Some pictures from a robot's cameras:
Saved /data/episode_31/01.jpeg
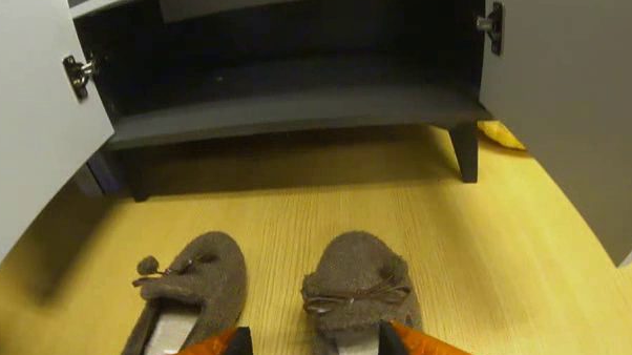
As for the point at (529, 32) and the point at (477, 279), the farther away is the point at (477, 279).
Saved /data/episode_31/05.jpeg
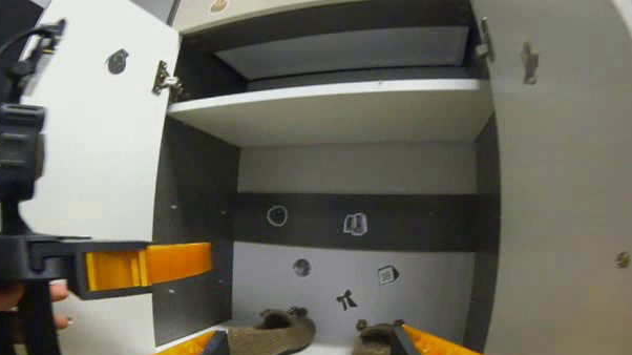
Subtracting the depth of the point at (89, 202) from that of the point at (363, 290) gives 25.7 centimetres.
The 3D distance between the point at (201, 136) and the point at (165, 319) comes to 38.1 centimetres.
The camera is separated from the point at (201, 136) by 59.5 centimetres.
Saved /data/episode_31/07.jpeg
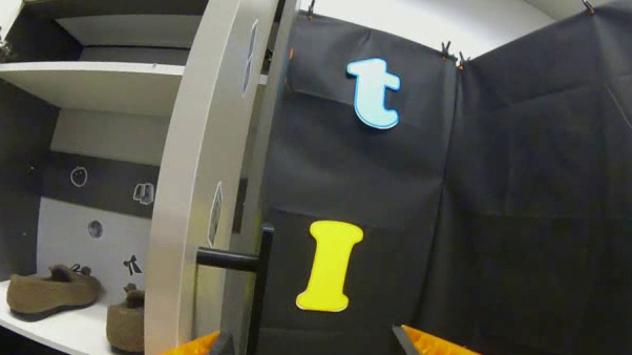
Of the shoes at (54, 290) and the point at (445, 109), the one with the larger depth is the point at (445, 109).
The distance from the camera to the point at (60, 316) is 39.7 centimetres.
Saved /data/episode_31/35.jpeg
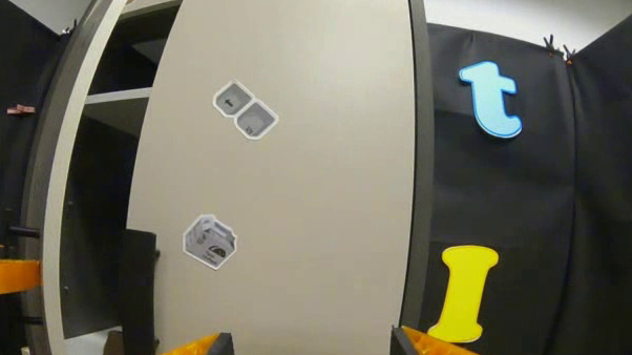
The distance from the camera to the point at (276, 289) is 28.4 centimetres.
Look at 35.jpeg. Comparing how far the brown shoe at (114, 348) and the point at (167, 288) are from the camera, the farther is the brown shoe at (114, 348).
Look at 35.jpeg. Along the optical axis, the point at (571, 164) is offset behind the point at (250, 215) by 51.6 centimetres.
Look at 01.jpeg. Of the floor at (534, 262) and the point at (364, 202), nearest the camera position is the floor at (534, 262).
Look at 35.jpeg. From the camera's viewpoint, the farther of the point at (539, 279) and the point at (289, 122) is the point at (539, 279).
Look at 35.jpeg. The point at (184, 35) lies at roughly 34.7 centimetres from the camera.
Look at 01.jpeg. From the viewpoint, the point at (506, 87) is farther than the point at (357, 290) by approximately 4.9 centimetres.
